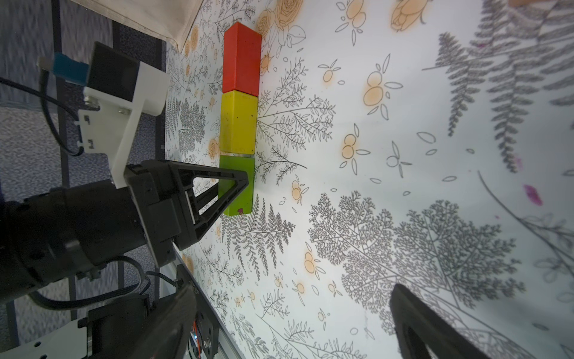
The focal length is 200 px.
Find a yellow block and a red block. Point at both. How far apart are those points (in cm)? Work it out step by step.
Yellow block: at (238, 102), depth ≈ 21.0 cm
Red block: at (242, 45), depth ≈ 20.4 cm
Difference across the image ≈ 5.2 cm
Depth difference = 21.0 − 20.4 = 0.6 cm
Total distance = √(difference across the image² + depth difference²) = √(5.2² + 0.6²) = 5.2 cm
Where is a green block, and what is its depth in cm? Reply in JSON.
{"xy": [244, 163], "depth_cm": 22.4}
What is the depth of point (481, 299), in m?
0.096
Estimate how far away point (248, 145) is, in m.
0.225
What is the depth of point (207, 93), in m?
0.325
